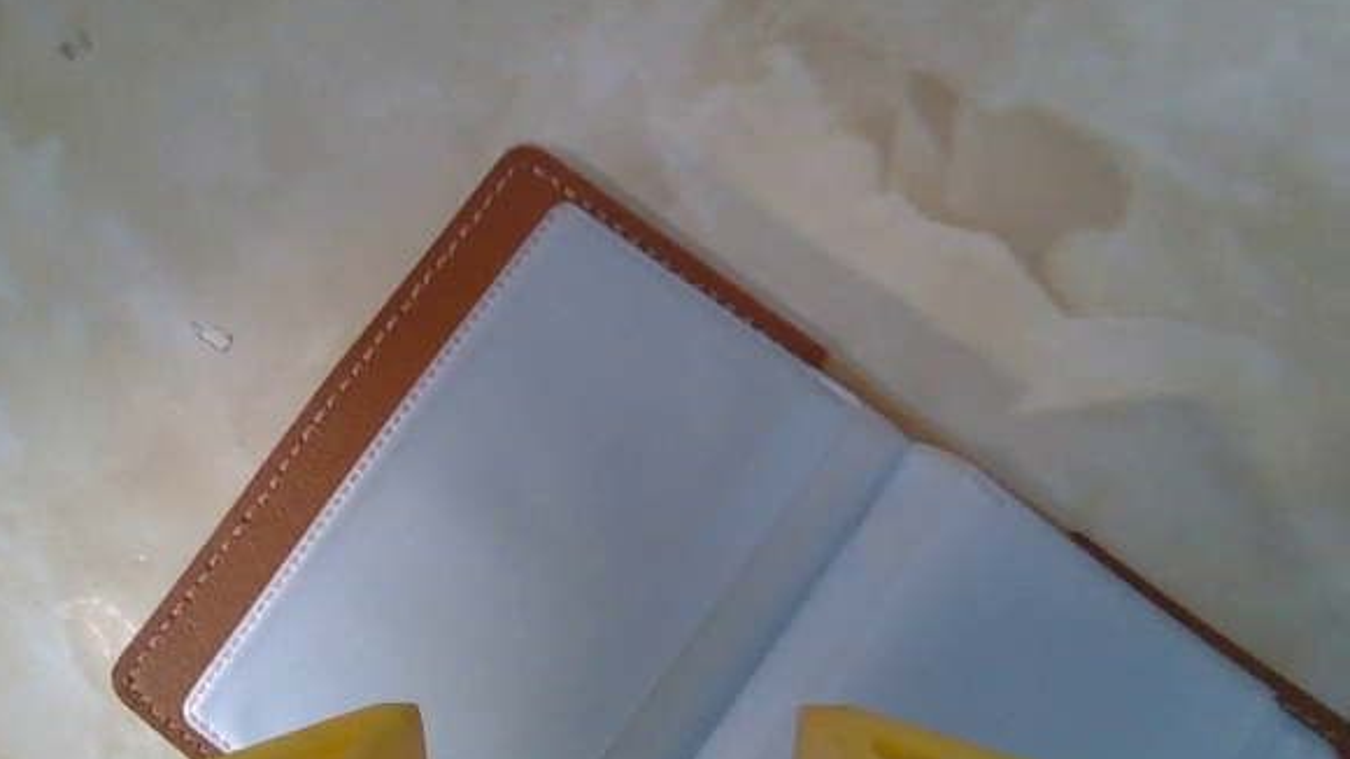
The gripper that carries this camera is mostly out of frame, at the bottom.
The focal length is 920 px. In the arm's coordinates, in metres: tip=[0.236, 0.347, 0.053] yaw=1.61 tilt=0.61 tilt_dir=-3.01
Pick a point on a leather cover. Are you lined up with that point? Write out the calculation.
Leather cover: at (368, 382)
Going straight down, the gripper lands at: (625, 700)
Error right in the image ~ -0.038 m
Error up in the image ~ 0.046 m
Image right, in the arm's axes = (cos(yaw), sin(yaw)) = (cos(1.61), sin(1.61)) = (-0.039, 0.999)
Image up, in the arm's axes = (-sin(yaw), cos(yaw)) = (-0.999, -0.039)
Move = error right * image right + error up * image up = -0.038 * (-0.039, 0.999) + 0.046 * (-0.999, -0.039) = (-0.044, -0.040) m
Target = tip + move = (0.236, 0.347) + (-0.044, -0.040) = (0.192, 0.307) m
Distance to move = sqrt((-0.044)**2 + (-0.040)**2) = 0.059 m
Lined up (within 0.02 m)? 0.059 >= 0.02, so no
